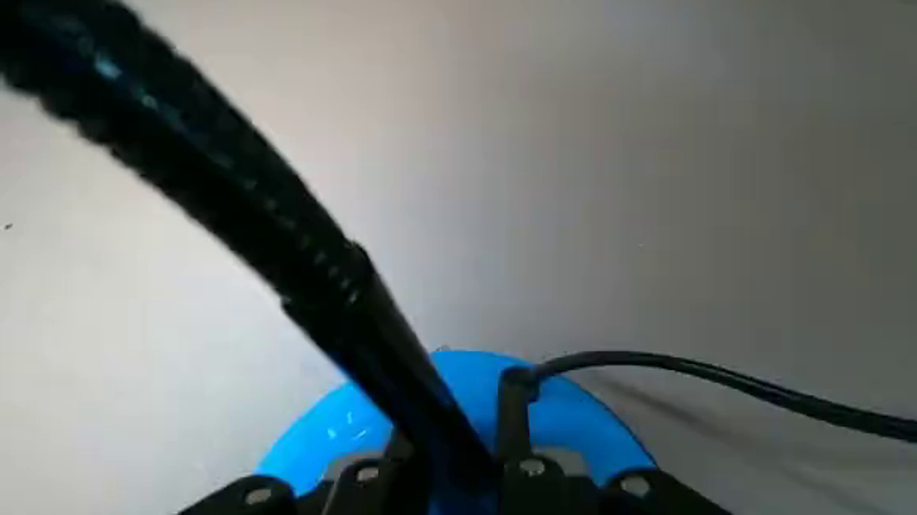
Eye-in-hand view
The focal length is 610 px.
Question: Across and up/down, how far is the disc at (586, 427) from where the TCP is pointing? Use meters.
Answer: 0.03 metres to the right, 0.01 metres down

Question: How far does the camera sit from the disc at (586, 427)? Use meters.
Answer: ~0.17 metres

